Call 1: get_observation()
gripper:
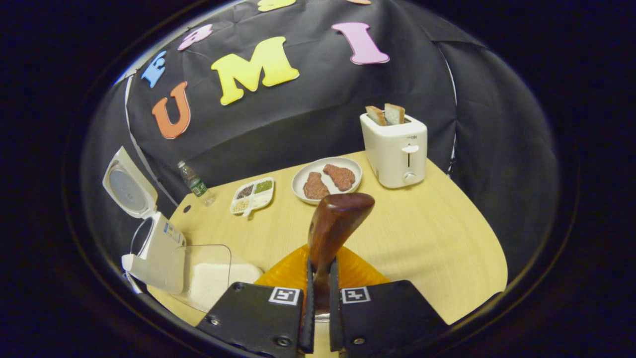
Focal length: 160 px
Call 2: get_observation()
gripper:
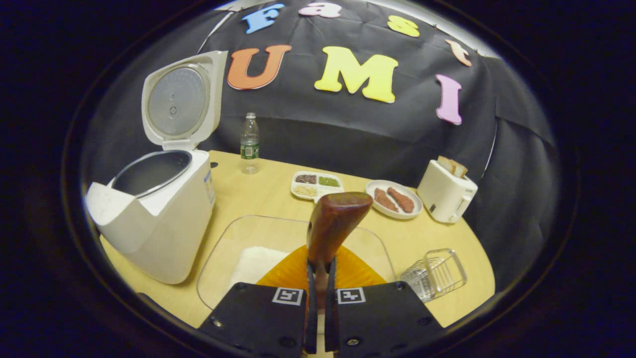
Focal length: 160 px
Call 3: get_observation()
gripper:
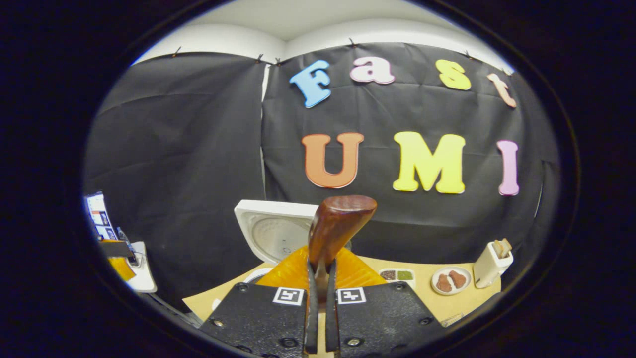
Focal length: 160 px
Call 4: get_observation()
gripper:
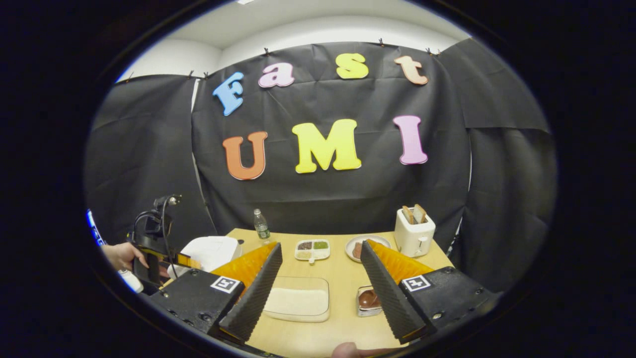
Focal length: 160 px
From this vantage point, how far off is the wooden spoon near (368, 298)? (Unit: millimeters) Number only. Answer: 326
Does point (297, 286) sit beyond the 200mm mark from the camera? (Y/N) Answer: Y
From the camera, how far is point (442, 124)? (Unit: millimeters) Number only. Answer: 725
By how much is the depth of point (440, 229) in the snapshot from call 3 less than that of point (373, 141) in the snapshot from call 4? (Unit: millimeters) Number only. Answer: 241
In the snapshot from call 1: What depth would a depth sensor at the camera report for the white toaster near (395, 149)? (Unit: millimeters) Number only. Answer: 300
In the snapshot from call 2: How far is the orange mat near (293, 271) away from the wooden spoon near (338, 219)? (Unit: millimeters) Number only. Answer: 59
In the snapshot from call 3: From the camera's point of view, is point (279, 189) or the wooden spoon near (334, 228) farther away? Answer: point (279, 189)
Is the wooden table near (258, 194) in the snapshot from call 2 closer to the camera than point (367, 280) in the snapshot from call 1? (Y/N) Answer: N
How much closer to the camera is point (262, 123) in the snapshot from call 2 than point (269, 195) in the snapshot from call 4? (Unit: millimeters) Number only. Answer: 280
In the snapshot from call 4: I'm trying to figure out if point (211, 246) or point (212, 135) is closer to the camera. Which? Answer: point (211, 246)
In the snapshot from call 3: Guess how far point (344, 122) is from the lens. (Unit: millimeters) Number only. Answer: 766
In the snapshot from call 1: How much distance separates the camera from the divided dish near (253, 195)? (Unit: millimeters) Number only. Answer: 510
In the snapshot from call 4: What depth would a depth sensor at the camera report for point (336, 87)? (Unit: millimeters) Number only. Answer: 802
